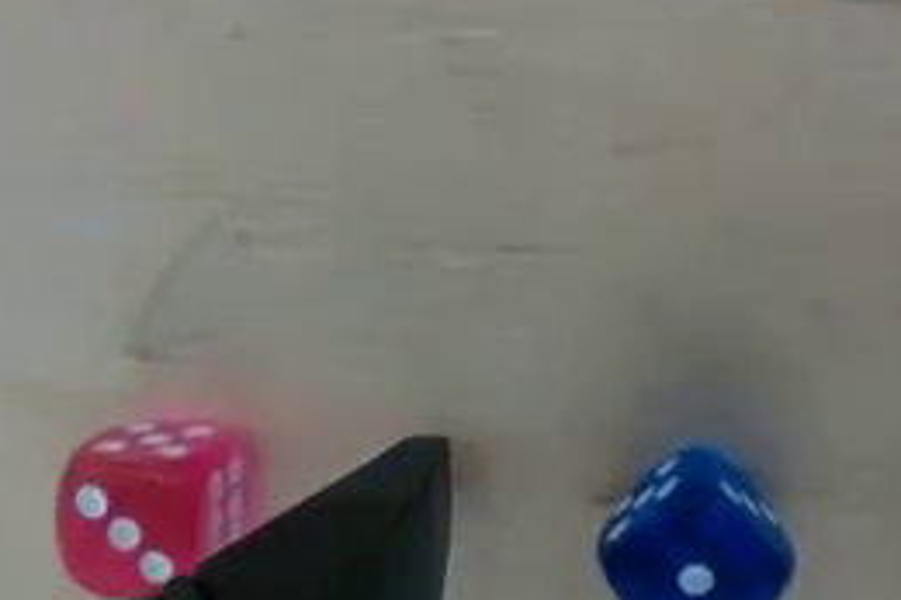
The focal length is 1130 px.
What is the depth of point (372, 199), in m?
0.109
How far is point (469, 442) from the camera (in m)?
0.112
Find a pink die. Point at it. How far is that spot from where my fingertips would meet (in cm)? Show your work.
Where the fingertips would meet: at (717, 479), depth ~ 10.9 cm
Pink die: at (157, 480), depth ~ 10.3 cm
Forward = object depth - fingertip depth = 10.3 - 10.9 = -0.6 cm
Right of the fingertips ~ -5.2 cm
Down from the fingertips ~ -0.1 cm
Total distance = sqrt(forward**2 + right**2 + down**2) = sqrt((-0.6)**2 + (-5.2)**2 + (-0.1)**2) = 5.2 cm
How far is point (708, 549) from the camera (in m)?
0.101
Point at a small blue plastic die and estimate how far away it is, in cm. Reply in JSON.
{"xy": [694, 546], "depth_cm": 10.1}
